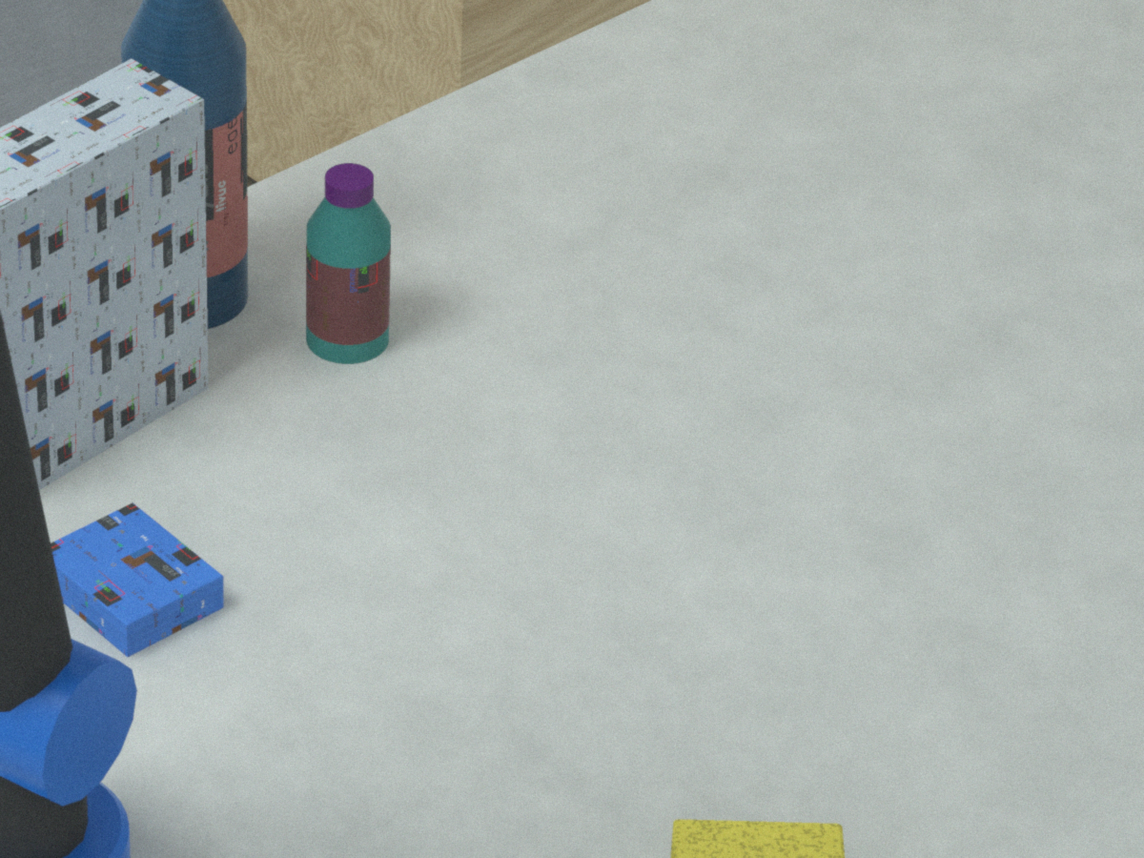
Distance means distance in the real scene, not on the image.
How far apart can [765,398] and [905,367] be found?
97 mm

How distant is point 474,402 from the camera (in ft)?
8.341

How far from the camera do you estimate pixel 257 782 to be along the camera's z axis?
2.266 metres

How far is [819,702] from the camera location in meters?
2.337

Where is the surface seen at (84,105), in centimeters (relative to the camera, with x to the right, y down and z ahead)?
(-28.4, -18.8, 239.8)

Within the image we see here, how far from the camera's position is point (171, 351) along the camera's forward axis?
249.5 centimetres

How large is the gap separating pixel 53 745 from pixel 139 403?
0.450m

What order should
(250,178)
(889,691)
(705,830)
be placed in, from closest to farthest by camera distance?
(705,830) → (889,691) → (250,178)

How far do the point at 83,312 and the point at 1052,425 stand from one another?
60.3 cm

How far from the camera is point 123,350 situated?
2458mm

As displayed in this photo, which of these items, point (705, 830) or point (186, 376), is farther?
point (186, 376)

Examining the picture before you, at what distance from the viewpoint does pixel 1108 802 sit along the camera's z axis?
2.282 m

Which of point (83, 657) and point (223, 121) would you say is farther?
point (223, 121)

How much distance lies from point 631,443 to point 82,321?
346 millimetres

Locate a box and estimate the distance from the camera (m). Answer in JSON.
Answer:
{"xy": [134, 580], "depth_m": 2.356}

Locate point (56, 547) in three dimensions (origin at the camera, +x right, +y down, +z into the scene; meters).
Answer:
(-0.297, 0.068, 2.376)

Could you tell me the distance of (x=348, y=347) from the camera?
256.0 centimetres

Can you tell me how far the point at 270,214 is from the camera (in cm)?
269.2
